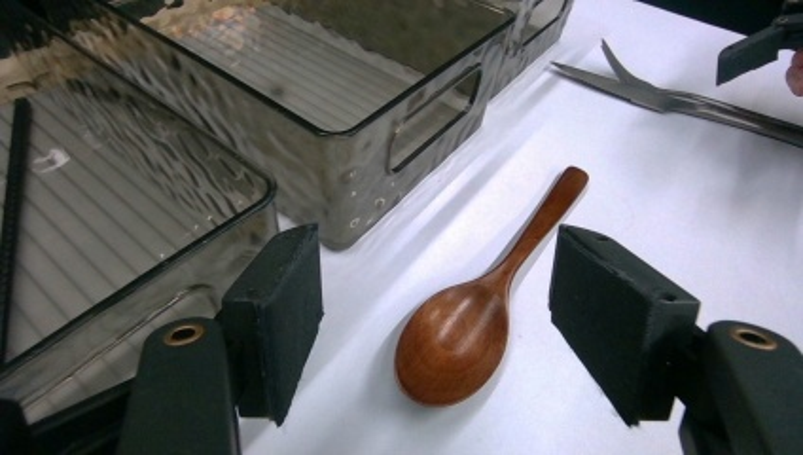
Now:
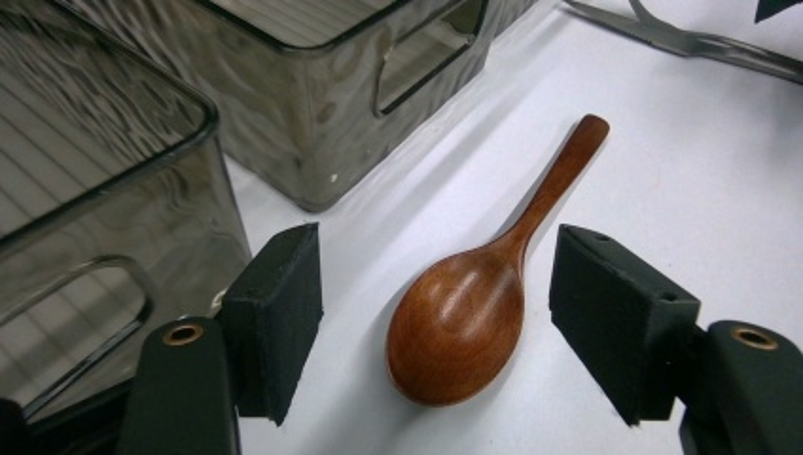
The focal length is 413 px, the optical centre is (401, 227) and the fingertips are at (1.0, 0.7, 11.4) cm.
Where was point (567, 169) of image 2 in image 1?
[550, 215]
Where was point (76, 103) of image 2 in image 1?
[154, 164]
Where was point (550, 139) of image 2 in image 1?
[537, 188]
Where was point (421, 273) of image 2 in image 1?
[424, 302]
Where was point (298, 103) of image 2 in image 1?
[328, 169]
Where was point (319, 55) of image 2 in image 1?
[345, 138]
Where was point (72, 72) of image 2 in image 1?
[158, 144]
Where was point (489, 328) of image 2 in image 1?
[479, 348]
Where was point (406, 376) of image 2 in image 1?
[410, 382]
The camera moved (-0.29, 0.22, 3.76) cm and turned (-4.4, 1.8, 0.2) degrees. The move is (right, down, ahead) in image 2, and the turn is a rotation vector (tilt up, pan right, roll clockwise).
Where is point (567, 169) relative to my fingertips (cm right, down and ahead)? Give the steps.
In image 1: (550, 215)
Lens distortion: small
With the camera's turn undone = (550, 215) rotated by (4.4, -1.8, -0.2) degrees = (536, 183)
Disparity in x = 536 - 567 = -31 px
Pixels from centre = 536 - 401 = 135 px
Depth = (focal length * move right - pixels from centre * move ahead) / disparity = (413 * (-0.29) - 135 * 3.76) / (-31) = (-119.77 - 507.6) / (-31) = -627.37 / (-31) = 20.2 cm
Right of the camera = (x - centre x) * depth / focal length = (567 - 401) * 20.2 / 413 = 8.1 cm
Down from the camera = (y - centre y) * depth / focal length = (169 - 227) * 20.2 / 413 = -2.8 cm
From the fingertips = (right, down, depth) - fingertips = (8.1, -2.8, 20.2) - (1.0, 0.7, 11.4) = (7.1, -3.5, 8.8) cm
Between the fingers? no
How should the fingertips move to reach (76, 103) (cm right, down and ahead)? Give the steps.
In image 1: (154, 164)
Lens distortion: small
With the camera's turn undone = (154, 164) rotated by (4.4, -1.8, -0.2) degrees = (132, 130)
Disparity in x = 132 - 76 = 56 px
Pixels from centre = 132 - 401 = -269 px
Depth = (focal length * move right - pixels from centre * move ahead) / disparity = (413 * (-0.29) - (-269) * 3.76) / 56 = (-119.77 - (-1011.44)) / 56 = 891.67 / 56 = 15.9 cm
Right of the camera: about -12.7 cm
Down from the camera: about -4.9 cm
From the fingertips = (right, down, depth) - fingertips = (-12.7, -4.9, 15.9) - (1.0, 0.7, 11.4) = (-13.7, -5.6, 4.5) cm
Between the fingers? no
